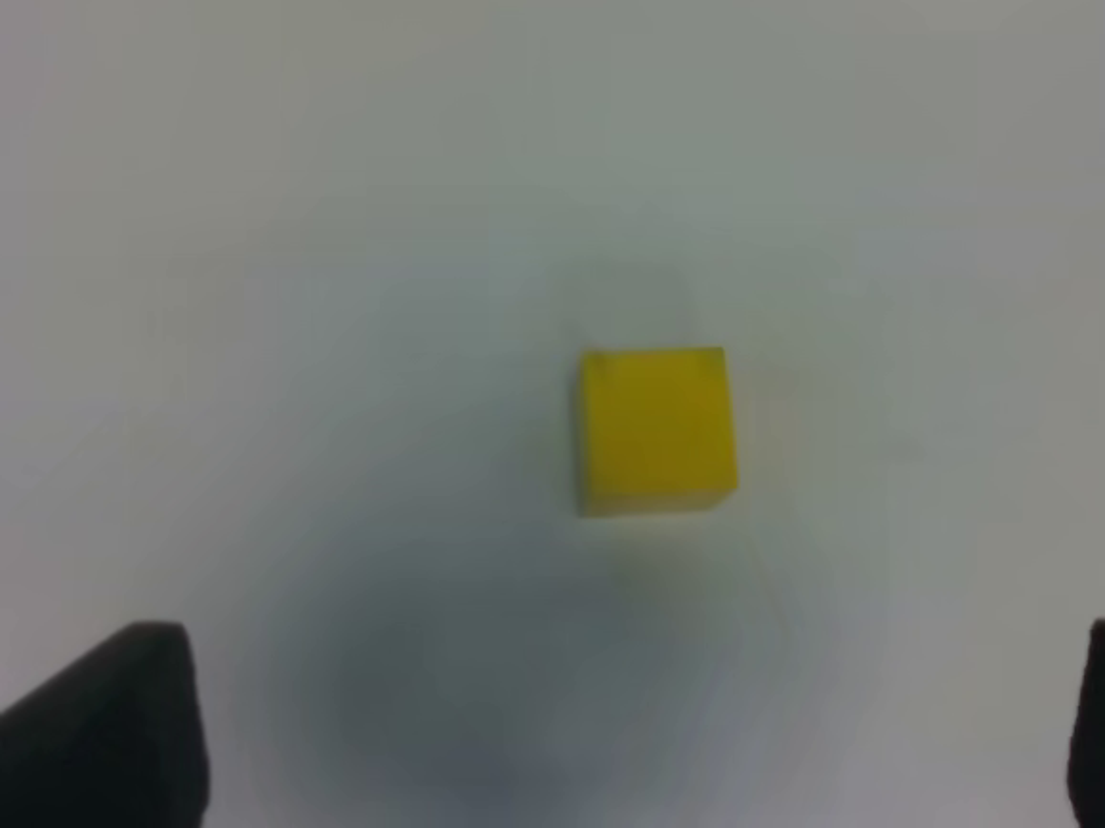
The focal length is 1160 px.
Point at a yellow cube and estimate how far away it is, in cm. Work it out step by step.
Pixel: (655, 407)
Edges: (582, 434), (731, 426)
Apparent size = √((731 - 582)² + (434 - 426)²) = 149 px
True size ≈ 4.0 cm
Depth = focal length · true size / apparent size = 1160 · 4.0 / 149 = 31.1 cm
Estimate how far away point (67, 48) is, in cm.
36.8
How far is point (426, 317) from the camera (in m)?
0.35
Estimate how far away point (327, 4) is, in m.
0.38
